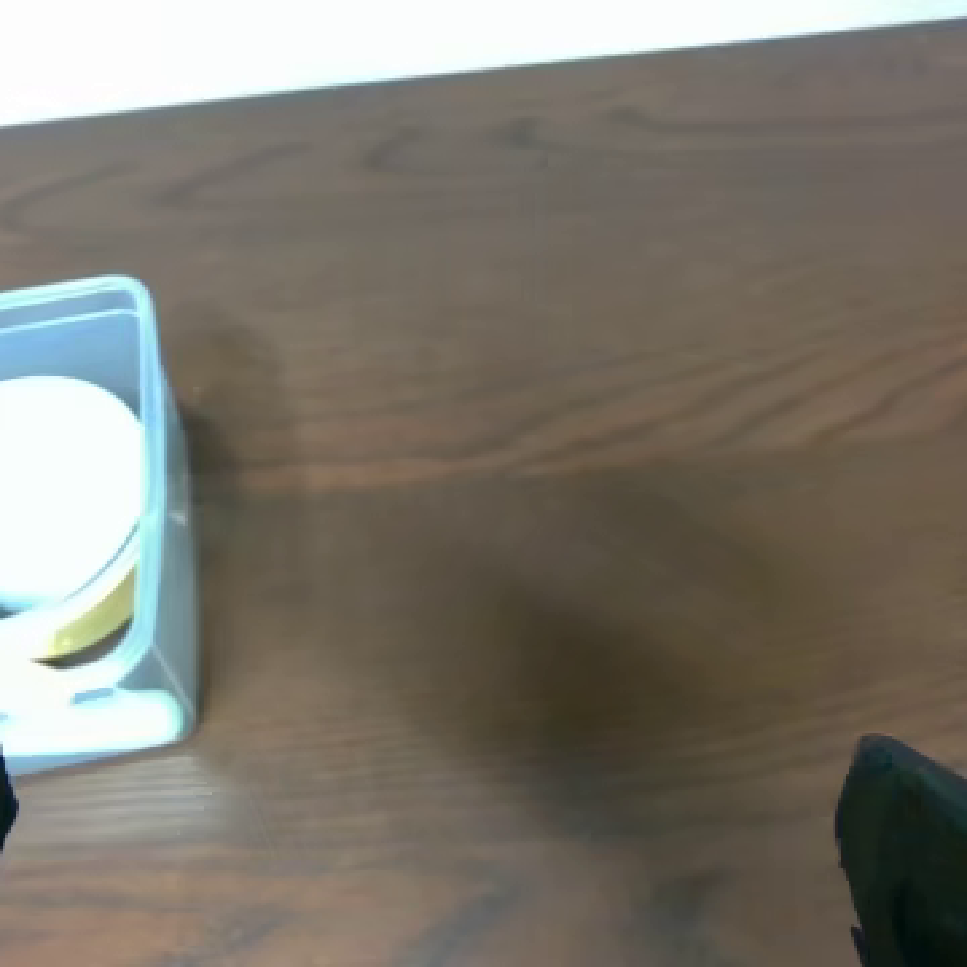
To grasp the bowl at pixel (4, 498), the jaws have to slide left.
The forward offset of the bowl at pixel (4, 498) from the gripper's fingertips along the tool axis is 11.0 inches.
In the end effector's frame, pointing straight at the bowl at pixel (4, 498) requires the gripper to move down.
